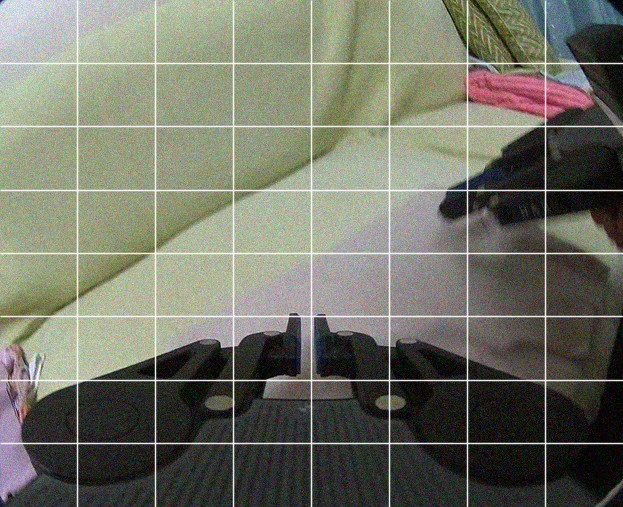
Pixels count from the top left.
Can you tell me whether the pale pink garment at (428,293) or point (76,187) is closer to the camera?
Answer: the pale pink garment at (428,293)
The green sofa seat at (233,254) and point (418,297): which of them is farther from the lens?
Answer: the green sofa seat at (233,254)
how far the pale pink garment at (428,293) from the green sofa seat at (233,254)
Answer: ~23.9 centimeters
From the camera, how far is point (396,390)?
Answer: ~6.4 centimeters
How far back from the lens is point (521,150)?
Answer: ~15.4 centimeters
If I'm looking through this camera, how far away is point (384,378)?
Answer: ~6.9 centimeters
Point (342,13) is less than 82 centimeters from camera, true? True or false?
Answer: true
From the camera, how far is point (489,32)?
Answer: ~52.9 centimeters
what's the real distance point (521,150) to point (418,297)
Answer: ~13.5 centimeters
